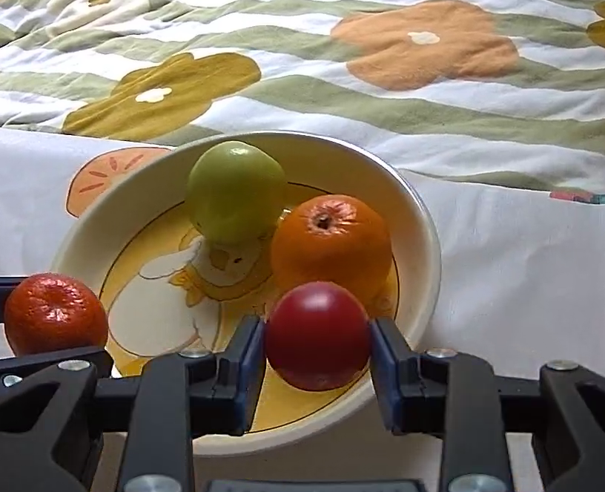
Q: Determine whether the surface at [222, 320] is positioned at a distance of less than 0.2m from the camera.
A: Nope.
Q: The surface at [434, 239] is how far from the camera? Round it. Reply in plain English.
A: Roughly 0.25m.
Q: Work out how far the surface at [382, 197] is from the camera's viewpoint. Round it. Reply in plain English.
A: Looks like 0.29m.
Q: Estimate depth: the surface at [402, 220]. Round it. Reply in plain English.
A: About 0.27m.
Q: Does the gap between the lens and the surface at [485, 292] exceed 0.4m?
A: Nope.
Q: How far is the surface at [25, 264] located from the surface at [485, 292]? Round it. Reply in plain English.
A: They're about 0.28m apart.
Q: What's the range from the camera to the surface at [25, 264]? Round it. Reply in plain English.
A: Approximately 0.33m.
